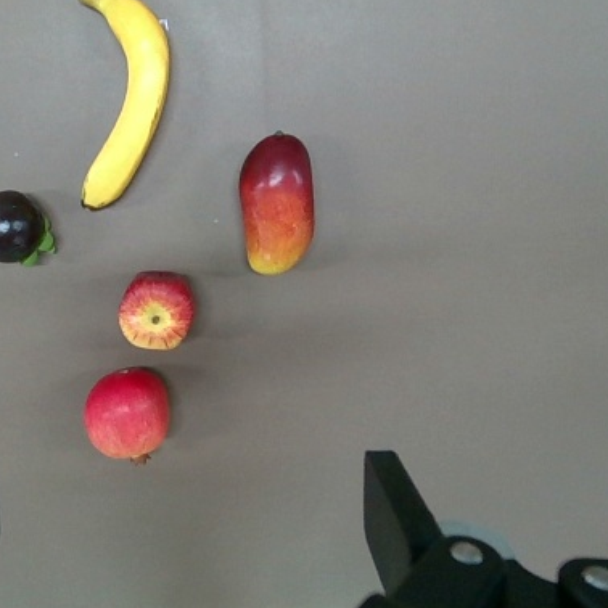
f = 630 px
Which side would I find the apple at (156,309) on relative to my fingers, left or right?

Left

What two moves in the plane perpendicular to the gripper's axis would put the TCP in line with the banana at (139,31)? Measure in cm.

Left: 6 cm, up: 20 cm

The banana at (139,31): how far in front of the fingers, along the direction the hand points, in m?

0.36 m

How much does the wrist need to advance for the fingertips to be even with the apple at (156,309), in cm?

36 cm

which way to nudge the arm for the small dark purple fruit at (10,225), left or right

Left

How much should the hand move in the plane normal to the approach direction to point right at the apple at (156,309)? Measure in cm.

Left: 5 cm, down: 3 cm

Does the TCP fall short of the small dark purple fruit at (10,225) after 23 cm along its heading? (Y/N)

Y

